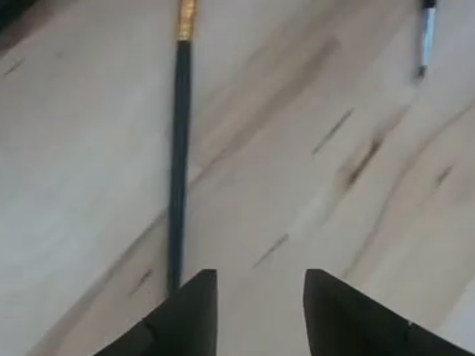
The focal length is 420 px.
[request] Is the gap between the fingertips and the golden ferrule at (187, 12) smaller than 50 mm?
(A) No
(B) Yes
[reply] (A) No
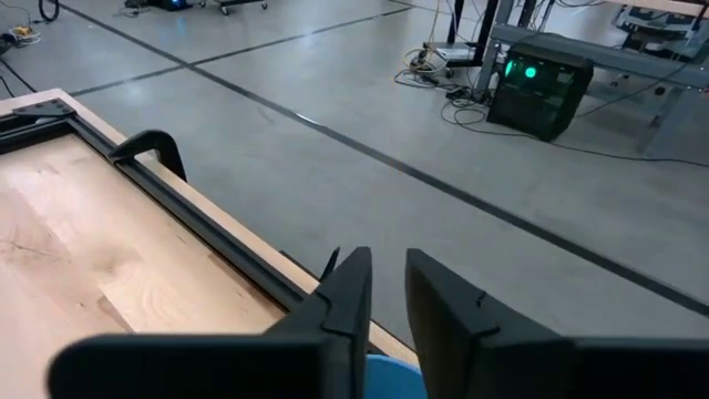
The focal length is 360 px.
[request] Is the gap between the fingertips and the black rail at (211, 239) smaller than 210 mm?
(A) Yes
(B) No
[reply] (B) No
